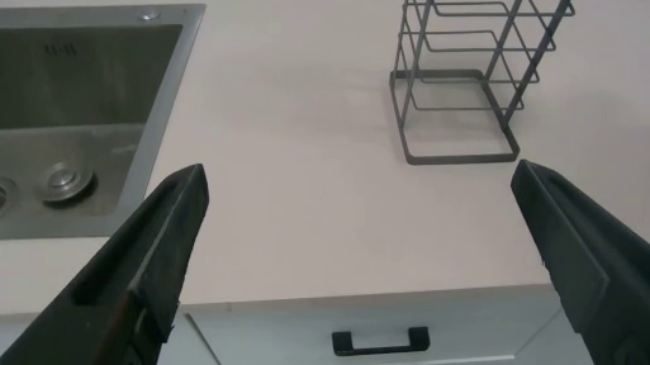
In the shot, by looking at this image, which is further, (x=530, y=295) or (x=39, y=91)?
(x=39, y=91)

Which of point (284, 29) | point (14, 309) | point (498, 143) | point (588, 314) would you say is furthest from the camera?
point (284, 29)

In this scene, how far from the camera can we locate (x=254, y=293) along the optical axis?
1.100 feet

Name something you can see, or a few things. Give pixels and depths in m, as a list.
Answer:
- rack (466, 51): 0.578 m
- drawer handle (380, 340): 0.442 m

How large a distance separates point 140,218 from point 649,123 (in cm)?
58.0

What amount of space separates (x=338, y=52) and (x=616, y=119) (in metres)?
0.356

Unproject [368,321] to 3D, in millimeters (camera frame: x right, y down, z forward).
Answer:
(41, 134, 395)

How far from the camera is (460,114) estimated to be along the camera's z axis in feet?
1.586

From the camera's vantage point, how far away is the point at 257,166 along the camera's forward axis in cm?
42.8

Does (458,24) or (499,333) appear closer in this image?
(499,333)

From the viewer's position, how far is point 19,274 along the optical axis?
1.144ft

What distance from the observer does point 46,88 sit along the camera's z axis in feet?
2.225

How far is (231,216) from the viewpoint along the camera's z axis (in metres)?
0.387

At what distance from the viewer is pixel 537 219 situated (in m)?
0.112

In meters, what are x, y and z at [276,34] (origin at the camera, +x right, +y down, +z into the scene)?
(-0.070, -0.213, 0.604)

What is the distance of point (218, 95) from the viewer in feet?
1.669

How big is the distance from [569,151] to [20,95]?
2.666 feet

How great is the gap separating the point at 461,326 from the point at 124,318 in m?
0.426
